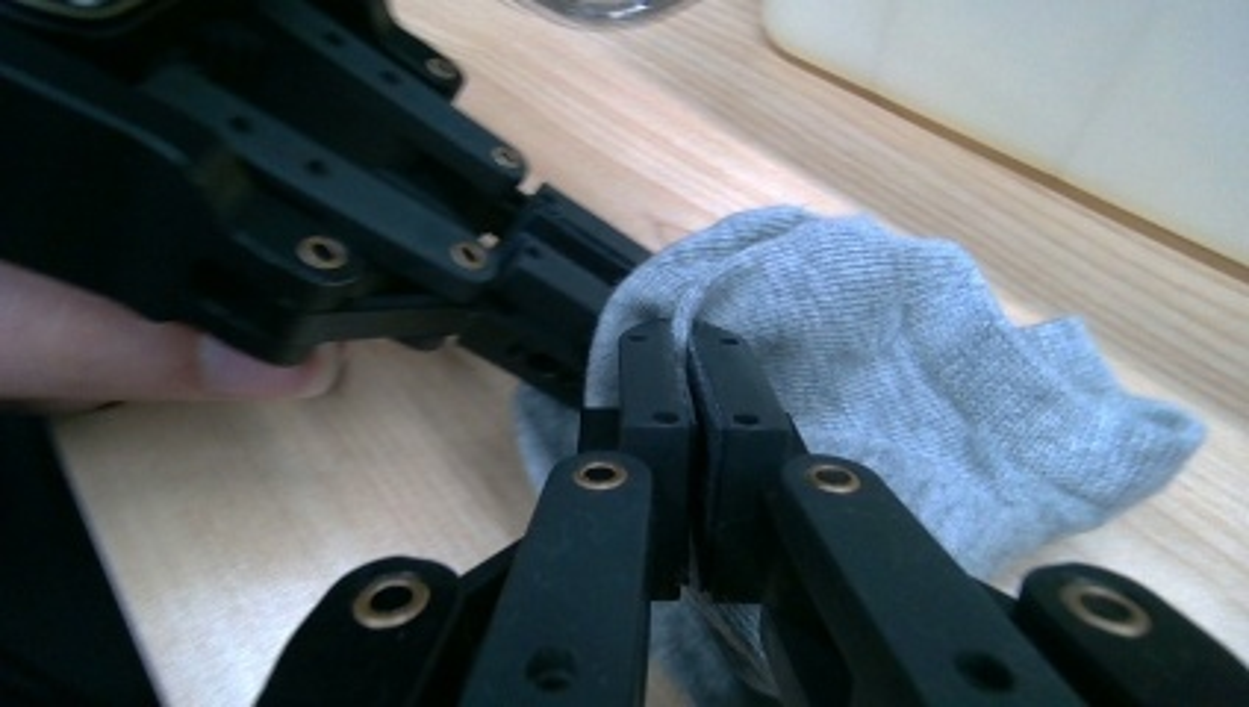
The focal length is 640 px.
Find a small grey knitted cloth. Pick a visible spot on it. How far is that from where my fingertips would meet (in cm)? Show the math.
Where the fingertips would meet: pixel (674, 390), depth ≈ 11.2 cm
Small grey knitted cloth: pixel (976, 405), depth ≈ 9.5 cm
Forward = object depth − fingertip depth = 9.5 − 11.2 = -1.7 cm
Right of the fingertips ≈ 4.4 cm
Down from the fingertips ≈ 0.1 cm
Straight-line distance = √(forward² + right² + down²) = √((-1.7)² + 4.4² + 0.1²) = 4.7 cm
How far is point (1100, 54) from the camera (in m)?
0.141
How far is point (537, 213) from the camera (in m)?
0.102
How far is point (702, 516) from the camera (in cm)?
7.7
